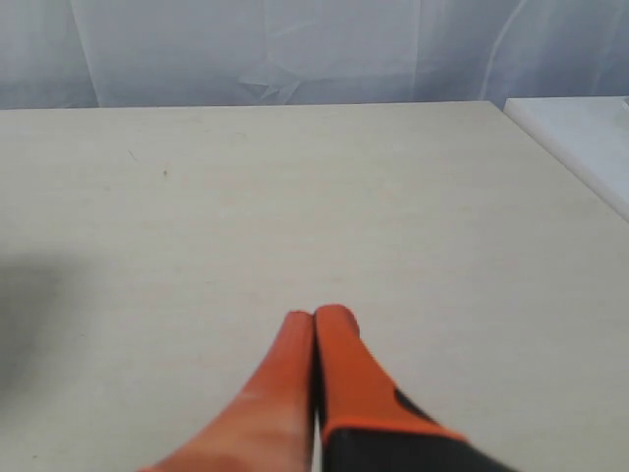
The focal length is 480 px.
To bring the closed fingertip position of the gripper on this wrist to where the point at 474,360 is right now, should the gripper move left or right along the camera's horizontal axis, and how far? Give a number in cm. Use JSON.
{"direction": "right", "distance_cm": 10.8}

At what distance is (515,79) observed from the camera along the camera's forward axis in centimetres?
76.8

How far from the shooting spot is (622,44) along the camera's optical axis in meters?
0.761

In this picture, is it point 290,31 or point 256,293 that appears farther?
point 290,31

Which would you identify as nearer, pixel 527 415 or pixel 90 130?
pixel 527 415

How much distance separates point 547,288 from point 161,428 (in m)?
0.305

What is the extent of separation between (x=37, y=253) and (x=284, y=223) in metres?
0.207

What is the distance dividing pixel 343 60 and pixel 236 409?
693 millimetres

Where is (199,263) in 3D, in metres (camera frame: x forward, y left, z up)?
(0.400, 0.094, -0.039)

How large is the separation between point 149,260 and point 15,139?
293 millimetres

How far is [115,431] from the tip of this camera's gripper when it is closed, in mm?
214

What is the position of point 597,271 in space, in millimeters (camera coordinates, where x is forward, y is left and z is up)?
(414, -240, -48)

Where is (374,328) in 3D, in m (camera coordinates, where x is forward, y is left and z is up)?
(0.349, -0.044, -0.082)

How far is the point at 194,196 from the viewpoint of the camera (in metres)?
0.483

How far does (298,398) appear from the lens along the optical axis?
79 millimetres

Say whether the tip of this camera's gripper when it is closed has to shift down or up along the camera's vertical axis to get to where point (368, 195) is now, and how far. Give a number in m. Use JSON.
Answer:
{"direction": "up", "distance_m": 0.054}

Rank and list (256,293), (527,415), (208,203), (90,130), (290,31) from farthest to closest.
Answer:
(290,31), (90,130), (208,203), (256,293), (527,415)

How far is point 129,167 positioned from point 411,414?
50.3cm

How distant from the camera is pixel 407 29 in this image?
699 millimetres

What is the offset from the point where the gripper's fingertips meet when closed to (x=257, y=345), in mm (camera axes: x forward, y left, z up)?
(212, 39, -55)

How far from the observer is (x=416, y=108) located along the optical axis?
686 millimetres

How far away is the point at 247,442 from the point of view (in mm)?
66

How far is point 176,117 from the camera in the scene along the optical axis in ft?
2.067

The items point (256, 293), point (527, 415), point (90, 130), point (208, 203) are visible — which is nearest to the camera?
point (527, 415)

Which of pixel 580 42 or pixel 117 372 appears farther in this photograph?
pixel 580 42

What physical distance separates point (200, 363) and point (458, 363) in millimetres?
172

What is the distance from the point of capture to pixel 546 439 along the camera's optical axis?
0.941 feet
